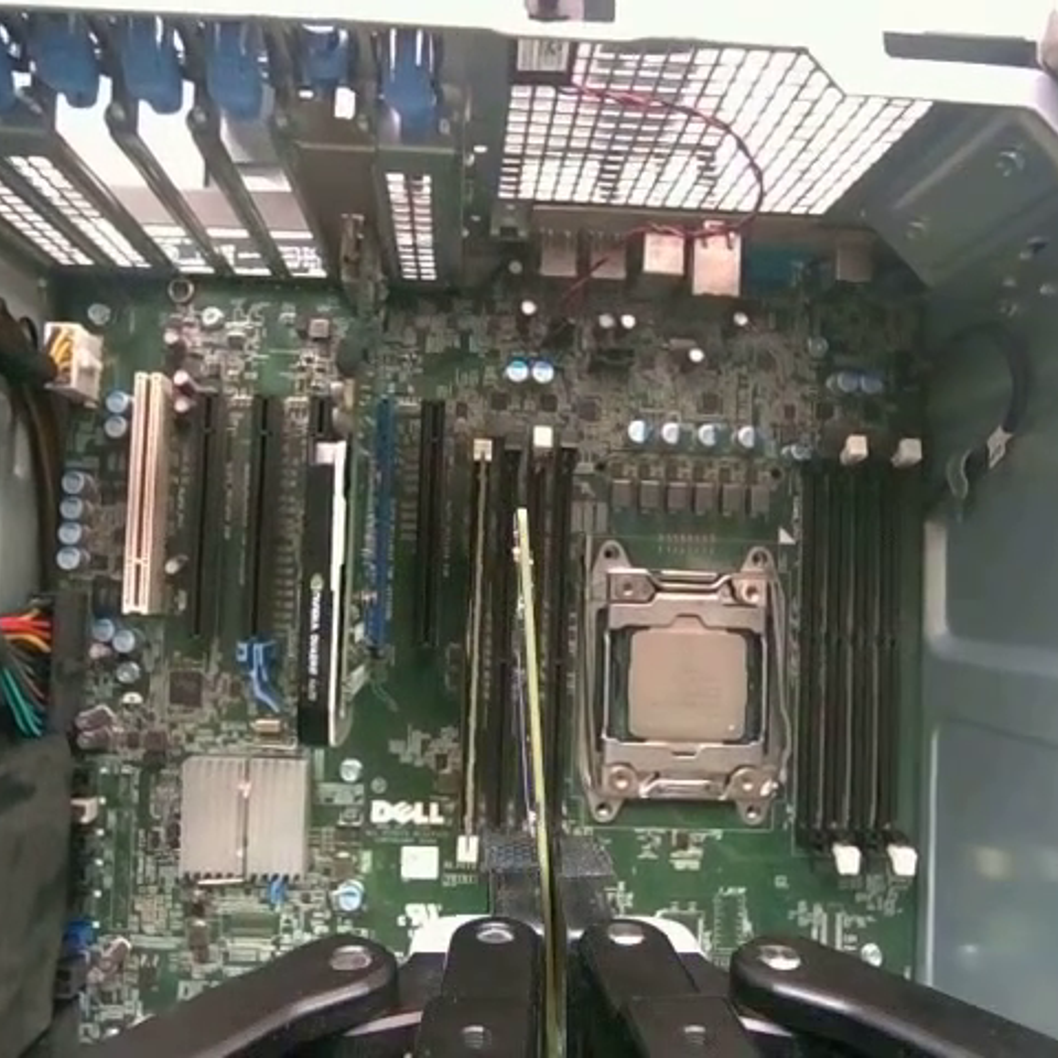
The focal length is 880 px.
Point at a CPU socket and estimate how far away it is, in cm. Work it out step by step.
Position in the image: (679, 651)
Edge pixels: (682, 798), (685, 570)
Apparent size = sqrt((685 - 682)^2 + (798 - 570)^2) = 228 px
Real size ≈ 8.3 cm
Distance = focal length * real size / apparent size = 880 * 8.3 / 228 = 32.0 cm
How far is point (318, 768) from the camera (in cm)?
31.9
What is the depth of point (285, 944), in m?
0.316
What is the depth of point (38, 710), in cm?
29.2
